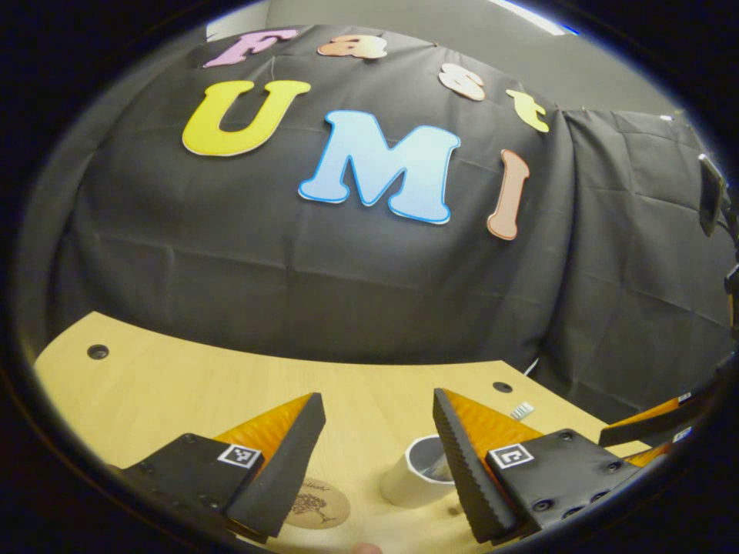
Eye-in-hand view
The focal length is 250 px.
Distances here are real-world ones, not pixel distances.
Operator: Please determine how far apart the spot at pixel <219, 439> and the spot at pixel <347, 414> are. Reply in plain English.
Robot: ~36.0 centimetres
Operator: How far does the camera sit from the spot at pixel <219, 439>? Reply in plain English.
Robot: I'd say 6.7 centimetres.
Operator: For this image, is the camera closer to the spot at pixel <372, 382> or not, when compared with the spot at pixel <406, 209>?
Robot: yes
Operator: How far away does the spot at pixel <214, 399> sit from the point where this was shot? Reply in plain English.
Robot: Roughly 30.4 centimetres.
Operator: How long would a straight line from the spot at pixel <214, 399> to the spot at pixel <352, 126> be? Reply in plain English.
Robot: About 82.6 centimetres apart.
Operator: Can you tell how far the spot at pixel <352, 126> is from the camera? Reply in plain English.
Robot: 60.9 centimetres, roughly.
